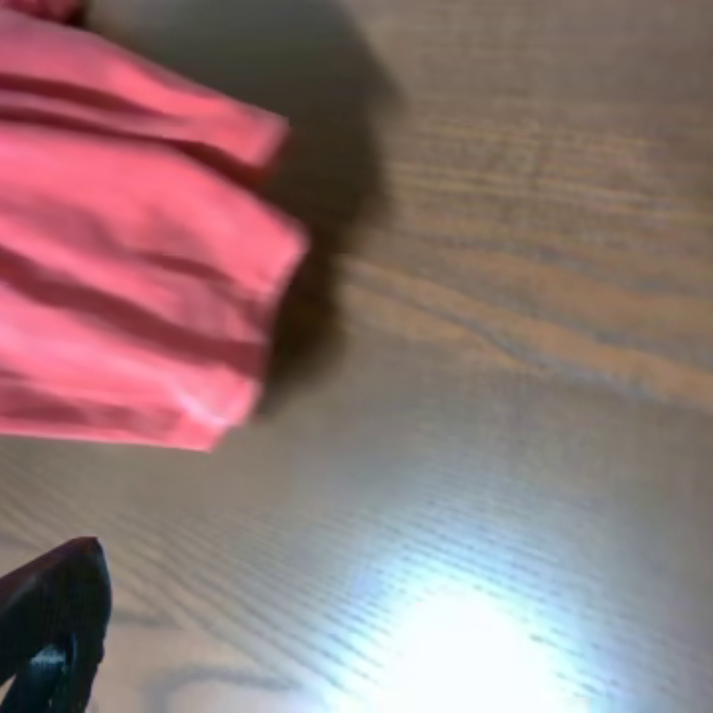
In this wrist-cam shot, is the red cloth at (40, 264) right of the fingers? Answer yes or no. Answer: no
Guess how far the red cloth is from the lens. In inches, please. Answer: 10.4
